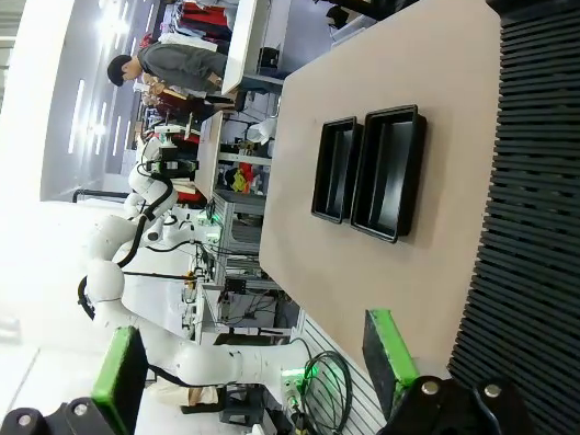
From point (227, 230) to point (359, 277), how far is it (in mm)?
2130

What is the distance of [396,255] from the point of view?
0.56 m

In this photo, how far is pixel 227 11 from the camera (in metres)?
4.78

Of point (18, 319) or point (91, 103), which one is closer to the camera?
point (18, 319)

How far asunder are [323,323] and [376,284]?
19.6 cm

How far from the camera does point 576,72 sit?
0.27 metres

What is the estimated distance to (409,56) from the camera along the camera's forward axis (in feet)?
1.86

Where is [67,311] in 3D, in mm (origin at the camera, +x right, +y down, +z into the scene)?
(-2465, 1048, 3848)

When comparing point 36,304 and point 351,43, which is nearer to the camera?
point 351,43

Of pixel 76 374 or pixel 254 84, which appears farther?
pixel 76 374

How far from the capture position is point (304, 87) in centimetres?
100.7

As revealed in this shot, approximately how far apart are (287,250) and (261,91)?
5.429 ft

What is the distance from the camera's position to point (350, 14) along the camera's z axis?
2.40 meters

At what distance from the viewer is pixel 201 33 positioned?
190.51 inches

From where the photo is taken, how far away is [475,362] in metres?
0.36

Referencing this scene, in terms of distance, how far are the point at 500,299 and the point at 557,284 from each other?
70 mm

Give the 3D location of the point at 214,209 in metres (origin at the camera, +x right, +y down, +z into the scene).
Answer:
(-0.603, -0.062, 3.130)
